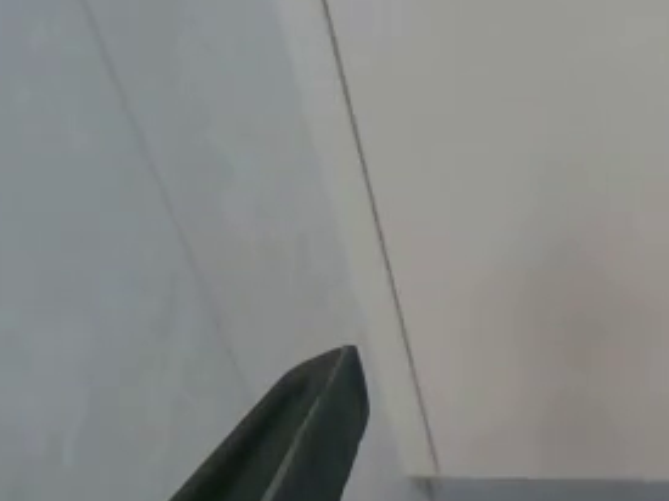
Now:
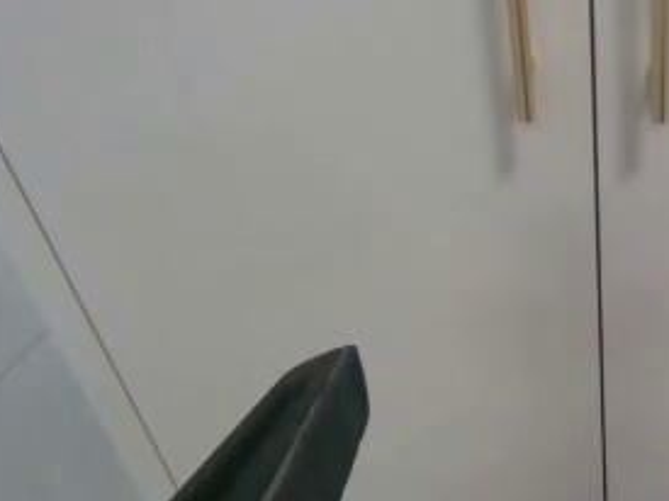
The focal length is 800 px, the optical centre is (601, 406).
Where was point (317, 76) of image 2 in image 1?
[641, 19]
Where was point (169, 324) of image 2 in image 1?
[455, 251]
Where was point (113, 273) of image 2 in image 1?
[416, 203]
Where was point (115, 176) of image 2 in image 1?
[440, 112]
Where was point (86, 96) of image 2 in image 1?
[433, 39]
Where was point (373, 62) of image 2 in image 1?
out of view
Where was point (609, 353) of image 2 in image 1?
out of view
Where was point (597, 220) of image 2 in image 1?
out of view
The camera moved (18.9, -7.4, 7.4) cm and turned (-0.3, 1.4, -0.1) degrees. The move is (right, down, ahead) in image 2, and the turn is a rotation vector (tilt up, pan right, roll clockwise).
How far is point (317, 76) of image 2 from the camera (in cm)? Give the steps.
Same point in image 1: (641, 19)
Lens distortion: small
Without the rotation = (641, 19) rotated by (0.3, -1.4, 0.1) degrees = (622, 14)
Disparity in x = 622 - 317 = 305 px
Pixels from centre = 622 - 601 = 21 px
Depth = (focal length * move right - pixels from centre * move ahead) / disparity = (800 * 18.9 - 21 * 7.4) / 305 = (15120 - 155.4) / 305 = 14964.6 / 305 = 49.1 cm
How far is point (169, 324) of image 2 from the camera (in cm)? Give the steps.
Same point in image 1: (455, 251)
Lens distortion: small
Without the rotation = (455, 251) rotated by (0.3, -1.4, 0.1) degrees = (435, 246)
Disparity in x = 435 - 169 = 266 px
Pixels from centre = 435 - 601 = -166 px
Depth = (focal length * move right - pixels from centre * move ahead) / disparity = (800 * 18.9 - (-166) * 7.4) / 266 = (15120 - (-1228.4)) / 266 = 16348.4 / 266 = 61.5 cm
